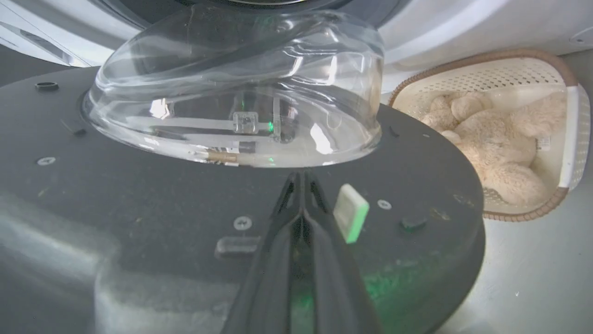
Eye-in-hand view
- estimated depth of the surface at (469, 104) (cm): 42.1
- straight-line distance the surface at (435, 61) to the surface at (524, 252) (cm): 38.4
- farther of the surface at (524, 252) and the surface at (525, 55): surface at (524, 252)
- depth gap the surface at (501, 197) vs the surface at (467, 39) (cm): 7.4
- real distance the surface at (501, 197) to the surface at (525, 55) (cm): 20.9
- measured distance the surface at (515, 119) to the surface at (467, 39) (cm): 17.6
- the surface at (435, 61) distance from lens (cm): 36.2
